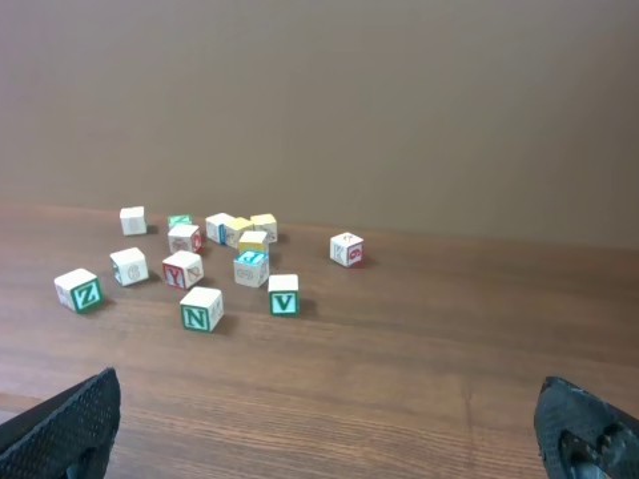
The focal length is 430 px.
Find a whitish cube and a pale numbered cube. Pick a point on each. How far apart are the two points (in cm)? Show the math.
Whitish cube: pixel (250, 261), depth ≈ 48.4 cm
Pale numbered cube: pixel (183, 264), depth ≈ 47.7 cm
Difference across the image ≈ 7.4 cm
Depth difference = 48.4 − 47.7 = 0.7 cm
Distance = √(difference across the image² + depth difference²) = √(7.4² + 0.7²) = 7.4 cm
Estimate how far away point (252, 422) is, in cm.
31.8
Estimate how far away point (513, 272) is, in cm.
53.2
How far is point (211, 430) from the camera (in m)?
0.31
